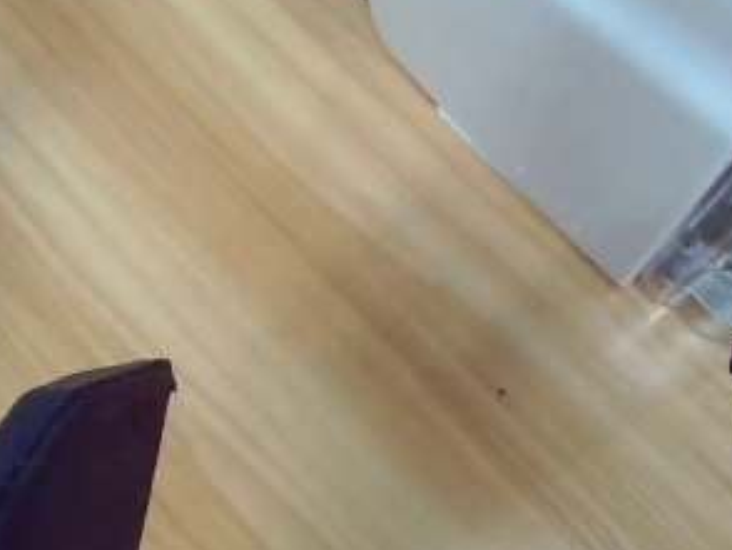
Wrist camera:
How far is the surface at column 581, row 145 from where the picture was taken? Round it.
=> 0.28 m from the camera.
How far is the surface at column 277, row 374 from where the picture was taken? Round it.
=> 0.34 m from the camera.
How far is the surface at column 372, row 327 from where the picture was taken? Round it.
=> 0.35 m from the camera.
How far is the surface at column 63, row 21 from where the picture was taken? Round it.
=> 0.41 m from the camera.
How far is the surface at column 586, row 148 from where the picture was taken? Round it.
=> 0.27 m from the camera.
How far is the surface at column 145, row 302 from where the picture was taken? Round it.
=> 0.36 m from the camera.
